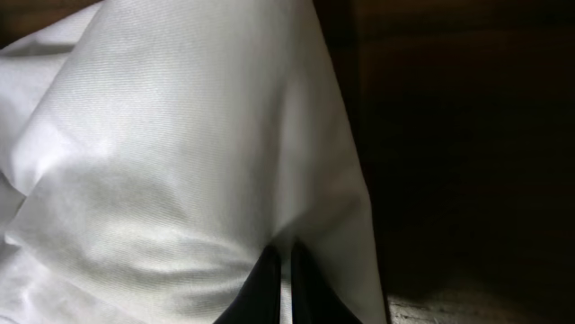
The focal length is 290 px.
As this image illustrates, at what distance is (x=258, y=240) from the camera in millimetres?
93

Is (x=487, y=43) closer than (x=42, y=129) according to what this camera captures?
Yes

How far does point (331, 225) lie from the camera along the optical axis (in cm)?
8.5

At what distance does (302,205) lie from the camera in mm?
85

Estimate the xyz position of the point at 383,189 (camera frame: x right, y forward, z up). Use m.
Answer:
(0.028, 0.083, -0.008)

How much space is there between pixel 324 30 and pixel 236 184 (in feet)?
0.172

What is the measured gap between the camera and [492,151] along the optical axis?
0.235ft

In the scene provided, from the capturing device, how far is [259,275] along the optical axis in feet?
0.234

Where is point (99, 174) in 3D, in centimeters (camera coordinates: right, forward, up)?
(-7.3, 11.3, -0.5)

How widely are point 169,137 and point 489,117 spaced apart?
93mm

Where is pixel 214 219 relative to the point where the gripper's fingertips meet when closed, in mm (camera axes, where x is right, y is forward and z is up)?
(-23, 2, 16)

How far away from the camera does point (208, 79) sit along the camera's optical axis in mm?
88

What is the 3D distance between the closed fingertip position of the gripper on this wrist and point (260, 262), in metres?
0.018

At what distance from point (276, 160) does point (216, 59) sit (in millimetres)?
34

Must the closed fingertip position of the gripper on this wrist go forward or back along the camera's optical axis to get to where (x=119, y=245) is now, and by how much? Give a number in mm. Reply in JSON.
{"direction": "forward", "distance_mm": 20}

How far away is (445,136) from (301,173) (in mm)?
39

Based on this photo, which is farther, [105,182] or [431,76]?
[105,182]

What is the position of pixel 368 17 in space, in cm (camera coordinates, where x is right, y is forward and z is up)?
(2.2, 7.8, 3.8)

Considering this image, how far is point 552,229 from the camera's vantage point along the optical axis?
0.229ft

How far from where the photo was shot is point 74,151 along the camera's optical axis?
0.115 metres

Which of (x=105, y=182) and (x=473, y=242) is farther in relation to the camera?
(x=105, y=182)

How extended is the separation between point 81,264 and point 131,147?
2.41 inches

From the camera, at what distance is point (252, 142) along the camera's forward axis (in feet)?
0.286

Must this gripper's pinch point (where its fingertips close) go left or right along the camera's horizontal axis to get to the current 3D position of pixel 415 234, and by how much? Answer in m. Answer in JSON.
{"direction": "right", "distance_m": 0.037}

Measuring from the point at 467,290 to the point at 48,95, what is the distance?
6.12 inches
